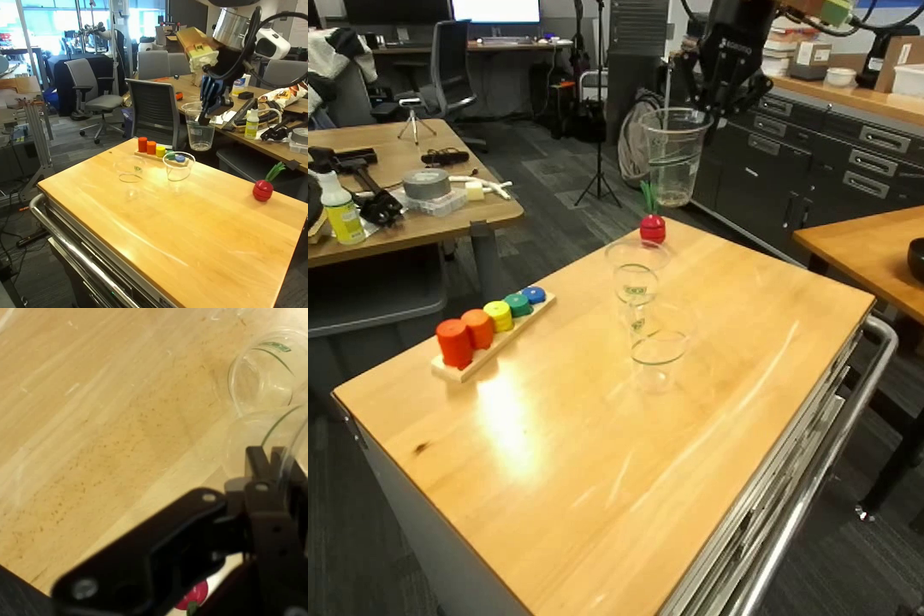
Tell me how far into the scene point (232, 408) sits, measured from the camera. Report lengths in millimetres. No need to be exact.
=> 407
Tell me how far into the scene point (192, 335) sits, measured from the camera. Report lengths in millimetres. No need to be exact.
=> 388
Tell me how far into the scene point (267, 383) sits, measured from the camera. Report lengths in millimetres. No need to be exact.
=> 405
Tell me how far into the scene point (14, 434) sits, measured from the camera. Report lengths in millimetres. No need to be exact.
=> 394
